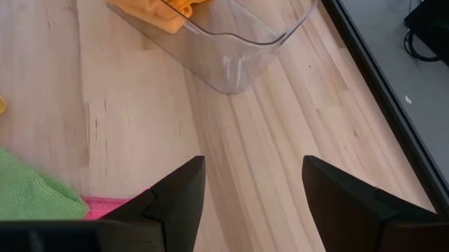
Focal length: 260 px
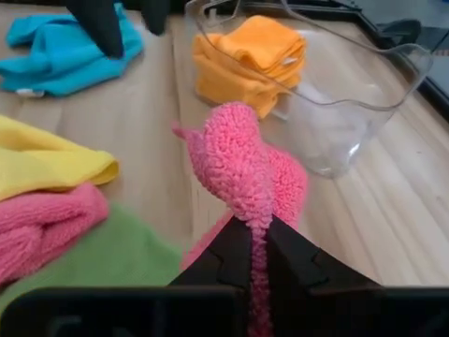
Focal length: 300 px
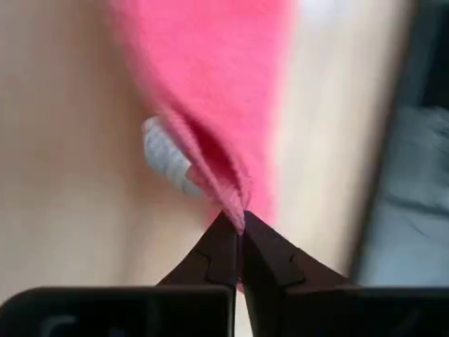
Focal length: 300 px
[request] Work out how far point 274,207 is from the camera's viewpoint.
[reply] 25.0 centimeters
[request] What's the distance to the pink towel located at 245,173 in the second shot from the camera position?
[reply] 10.4 centimeters
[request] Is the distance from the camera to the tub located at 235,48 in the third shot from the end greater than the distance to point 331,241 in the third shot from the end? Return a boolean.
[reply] true
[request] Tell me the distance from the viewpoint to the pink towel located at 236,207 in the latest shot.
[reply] 9.8 centimeters
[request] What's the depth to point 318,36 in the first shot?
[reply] 41.1 centimeters
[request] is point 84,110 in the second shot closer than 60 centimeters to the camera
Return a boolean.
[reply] true
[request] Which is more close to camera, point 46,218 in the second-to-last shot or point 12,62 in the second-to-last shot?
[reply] point 46,218 in the second-to-last shot
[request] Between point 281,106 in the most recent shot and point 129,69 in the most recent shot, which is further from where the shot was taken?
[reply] point 281,106 in the most recent shot
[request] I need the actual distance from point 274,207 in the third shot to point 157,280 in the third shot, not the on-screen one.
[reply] 11.0 centimeters
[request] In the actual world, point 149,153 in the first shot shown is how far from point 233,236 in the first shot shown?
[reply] 12.0 centimeters
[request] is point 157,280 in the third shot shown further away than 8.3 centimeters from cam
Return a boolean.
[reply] true
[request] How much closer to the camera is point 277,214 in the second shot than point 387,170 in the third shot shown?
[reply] 22.5 centimeters
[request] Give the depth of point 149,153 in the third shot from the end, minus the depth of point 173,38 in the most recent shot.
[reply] 11.0 centimeters
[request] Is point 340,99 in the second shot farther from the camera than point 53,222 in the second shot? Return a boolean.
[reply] true
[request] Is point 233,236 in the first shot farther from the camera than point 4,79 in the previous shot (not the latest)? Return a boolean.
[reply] false
